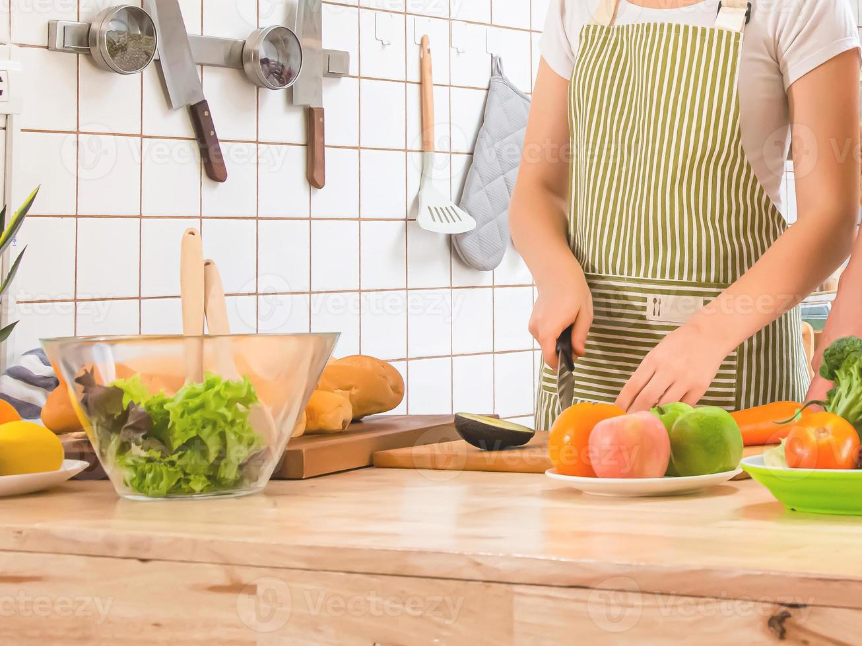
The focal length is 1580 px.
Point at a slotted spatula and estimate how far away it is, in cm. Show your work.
Pixel: (430, 195)
Edges: (422, 36), (441, 231)
Span in pixels = sqrt((441 - 422)^2 + (231 - 36)^2) = 196 px
True span ≈ 37.7 cm
Depth = focal length * true span / span in pixels = 1580 * 37.7 / 196 = 303.9 cm
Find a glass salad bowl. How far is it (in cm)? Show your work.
Pixel: (191, 405)
Edges: (78, 411), (307, 400)
Span in pixels = sqrt((307 - 78)^2 + (411 - 400)^2) = 229 px
True span ≈ 19.2 cm
Depth = focal length * true span / span in pixels = 1580 * 19.2 / 229 = 132.5 cm
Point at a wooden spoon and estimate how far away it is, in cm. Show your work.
Pixel: (226, 349)
Edges: (204, 262), (266, 446)
Span in pixels = sqrt((266 - 204)^2 + (446 - 262)^2) = 194 px
True span ≈ 16.6 cm
Depth = focal length * true span / span in pixels = 1580 * 16.6 / 194 = 135.2 cm
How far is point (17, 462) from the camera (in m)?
1.372
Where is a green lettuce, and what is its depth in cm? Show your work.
Pixel: (177, 433)
Edges: (91, 419), (268, 451)
Span in pixels = sqrt((268 - 91)^2 + (451 - 419)^2) = 180 px
True span ≈ 14.9 cm
Depth = focal length * true span / span in pixels = 1580 * 14.9 / 180 = 130.8 cm
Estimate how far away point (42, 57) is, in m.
2.416
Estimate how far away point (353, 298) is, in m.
2.895
